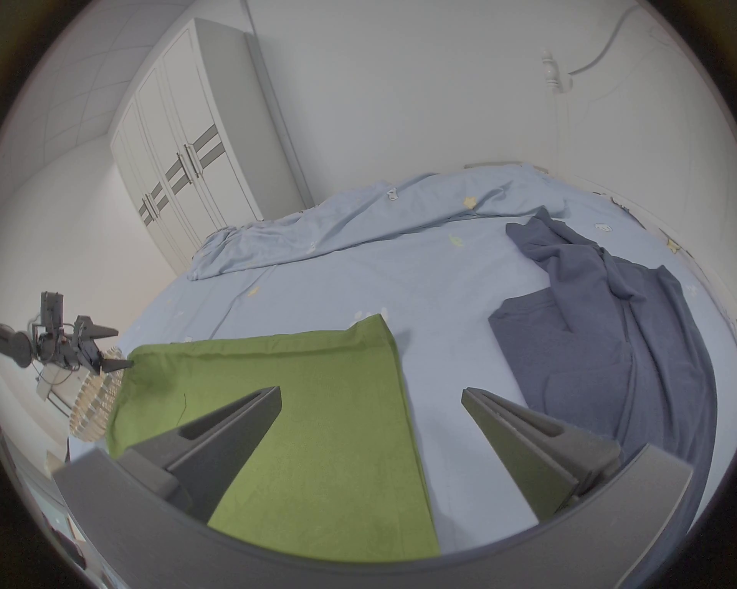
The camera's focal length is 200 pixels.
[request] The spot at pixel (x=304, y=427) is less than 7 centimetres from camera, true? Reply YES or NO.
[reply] NO
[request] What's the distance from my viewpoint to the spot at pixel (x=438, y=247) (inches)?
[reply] 13.8 inches
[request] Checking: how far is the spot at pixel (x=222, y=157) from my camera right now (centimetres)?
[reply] 82.2 centimetres
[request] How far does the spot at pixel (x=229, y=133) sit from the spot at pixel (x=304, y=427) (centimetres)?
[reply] 135.4 centimetres
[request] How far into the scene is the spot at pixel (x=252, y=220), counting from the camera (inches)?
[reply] 42.6 inches
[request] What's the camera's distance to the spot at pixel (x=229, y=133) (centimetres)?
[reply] 75.0 centimetres
